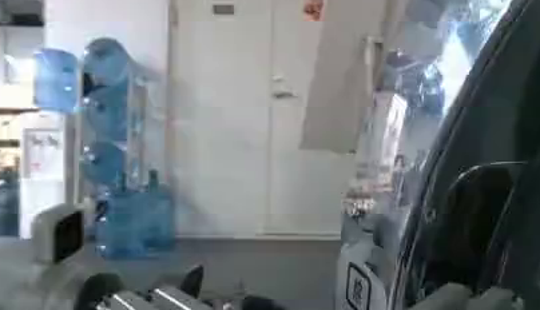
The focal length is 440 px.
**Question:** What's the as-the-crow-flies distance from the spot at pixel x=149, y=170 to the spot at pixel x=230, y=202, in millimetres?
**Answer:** Approx. 659 millimetres.

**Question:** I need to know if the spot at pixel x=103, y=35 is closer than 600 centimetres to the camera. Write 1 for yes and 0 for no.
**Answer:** 1

